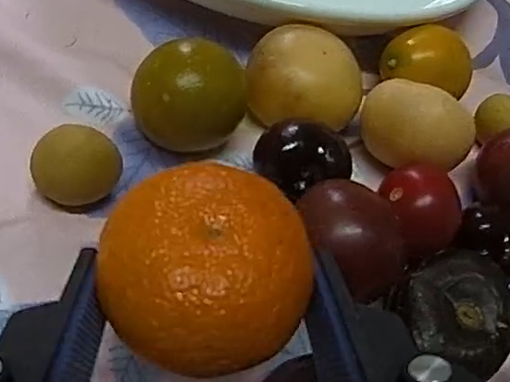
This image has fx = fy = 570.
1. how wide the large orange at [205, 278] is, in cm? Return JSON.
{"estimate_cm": 4.2}
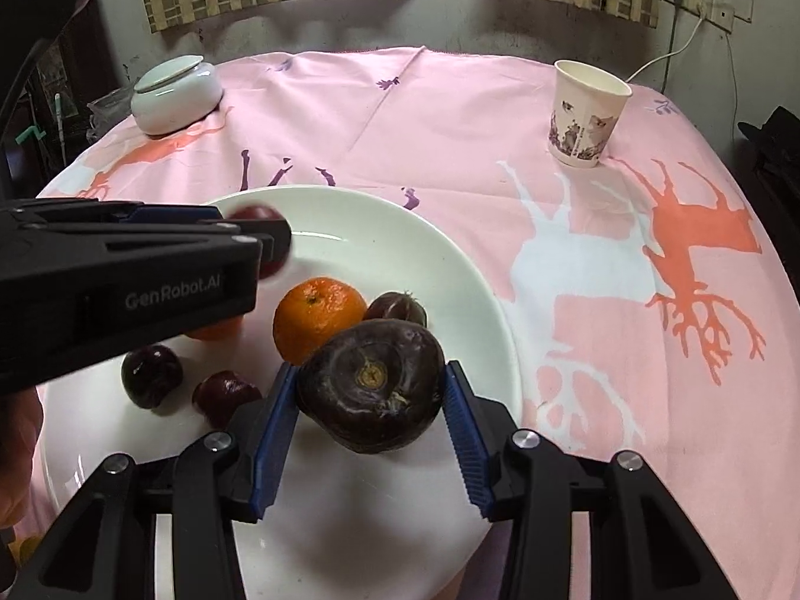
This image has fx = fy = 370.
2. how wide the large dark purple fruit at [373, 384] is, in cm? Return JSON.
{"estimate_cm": 4.5}
